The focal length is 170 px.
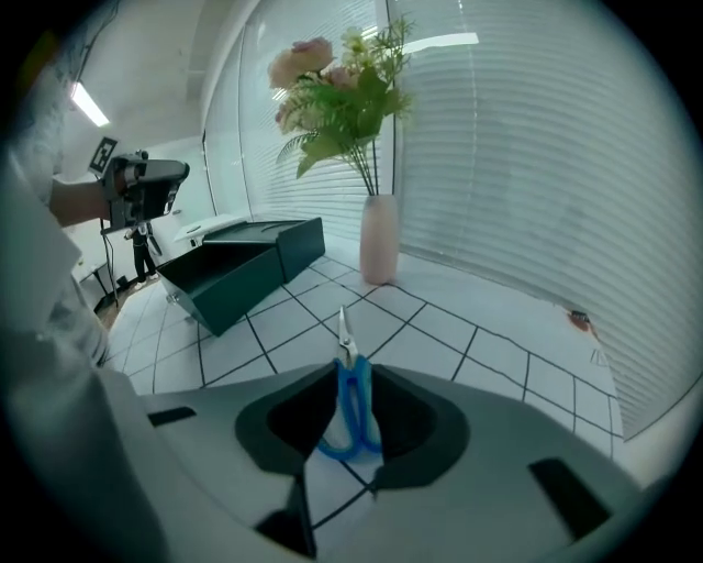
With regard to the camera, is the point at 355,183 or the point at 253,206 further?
the point at 253,206

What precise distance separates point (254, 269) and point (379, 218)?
6.90 inches

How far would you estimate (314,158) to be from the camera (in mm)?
168

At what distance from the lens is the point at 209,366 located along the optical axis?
125mm

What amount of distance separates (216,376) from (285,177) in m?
0.755

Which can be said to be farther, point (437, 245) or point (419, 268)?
point (437, 245)

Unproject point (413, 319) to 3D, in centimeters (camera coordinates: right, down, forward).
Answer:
(7.3, 4.6, 18.6)

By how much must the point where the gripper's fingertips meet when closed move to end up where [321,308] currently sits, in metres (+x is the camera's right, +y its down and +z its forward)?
(-0.032, -0.017, 0.101)

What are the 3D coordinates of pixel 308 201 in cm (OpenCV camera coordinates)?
(-16.6, -30.1, 58.5)

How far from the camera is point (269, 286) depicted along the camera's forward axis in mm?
231

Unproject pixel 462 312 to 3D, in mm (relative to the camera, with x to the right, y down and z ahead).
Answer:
(146, 42, 191)

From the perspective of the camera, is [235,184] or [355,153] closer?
[355,153]

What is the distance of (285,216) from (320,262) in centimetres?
56.4

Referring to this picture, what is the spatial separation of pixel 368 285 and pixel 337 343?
11.6cm

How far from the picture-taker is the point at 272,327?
178mm

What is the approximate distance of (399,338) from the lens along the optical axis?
0.538 feet

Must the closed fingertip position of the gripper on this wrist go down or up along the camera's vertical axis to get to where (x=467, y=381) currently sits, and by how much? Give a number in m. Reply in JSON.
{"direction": "down", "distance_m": 0.036}

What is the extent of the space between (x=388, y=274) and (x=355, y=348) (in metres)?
0.128

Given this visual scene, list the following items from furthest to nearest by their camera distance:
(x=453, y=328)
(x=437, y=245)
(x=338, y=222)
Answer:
(x=338, y=222), (x=437, y=245), (x=453, y=328)

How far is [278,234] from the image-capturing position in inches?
9.10

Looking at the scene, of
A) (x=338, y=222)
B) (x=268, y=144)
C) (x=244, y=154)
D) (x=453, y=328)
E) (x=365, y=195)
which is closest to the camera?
(x=453, y=328)

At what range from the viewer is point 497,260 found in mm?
259

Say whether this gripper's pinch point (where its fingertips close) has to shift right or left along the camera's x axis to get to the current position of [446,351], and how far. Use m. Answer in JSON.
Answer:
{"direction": "right", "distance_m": 0.102}

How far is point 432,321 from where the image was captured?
182 mm

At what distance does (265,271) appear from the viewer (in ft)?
0.713

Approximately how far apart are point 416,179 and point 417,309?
0.276 m

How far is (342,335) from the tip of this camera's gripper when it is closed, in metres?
0.057
